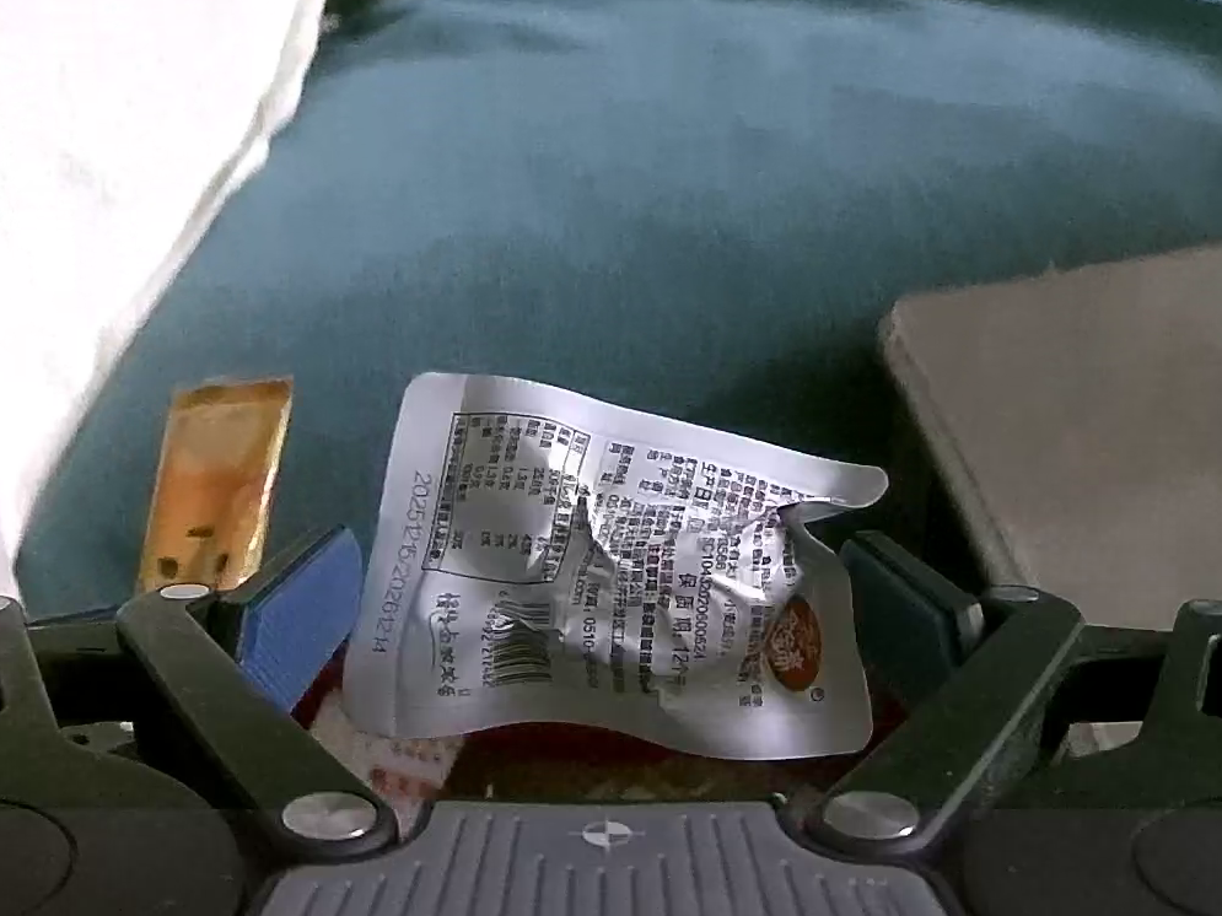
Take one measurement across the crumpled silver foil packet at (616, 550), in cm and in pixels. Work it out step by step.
Physical size ≈ 4.9 cm
Edges: (605, 729), (626, 408)
Size in pixels = √((626 - 605)² + (729 - 408)²) = 322 px
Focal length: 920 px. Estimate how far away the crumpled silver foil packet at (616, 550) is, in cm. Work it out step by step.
Depth = focal length × physical size / size in pixels = 920 × 4.9 / 322 = 14.0 cm
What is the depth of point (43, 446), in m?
0.335
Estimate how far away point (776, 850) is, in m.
0.053
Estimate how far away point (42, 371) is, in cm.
33.7
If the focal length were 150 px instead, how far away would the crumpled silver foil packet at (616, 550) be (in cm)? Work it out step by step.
Depth = focal length × physical size / size in pixels = 150 × 4.9 / 322 = 2.3 cm
